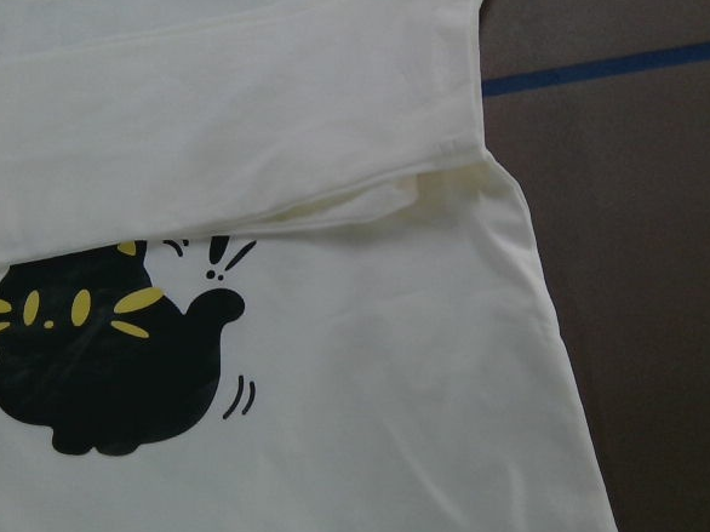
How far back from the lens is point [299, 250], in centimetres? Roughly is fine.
28

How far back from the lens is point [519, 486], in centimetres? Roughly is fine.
24

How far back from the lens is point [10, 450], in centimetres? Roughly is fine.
29

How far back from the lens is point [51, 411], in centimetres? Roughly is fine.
29

